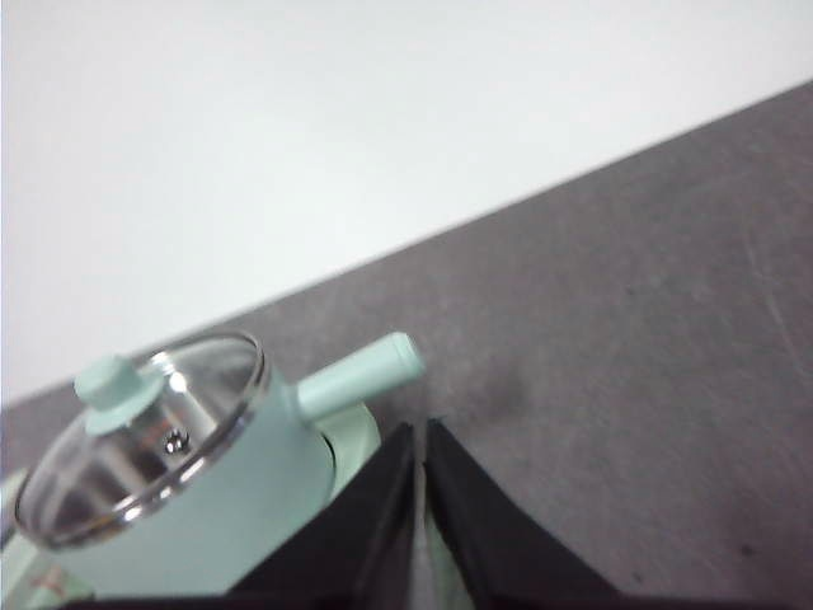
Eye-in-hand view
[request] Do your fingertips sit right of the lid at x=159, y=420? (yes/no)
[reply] yes
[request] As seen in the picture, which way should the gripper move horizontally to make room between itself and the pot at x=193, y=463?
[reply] right
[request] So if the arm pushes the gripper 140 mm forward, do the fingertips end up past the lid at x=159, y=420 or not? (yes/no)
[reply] no
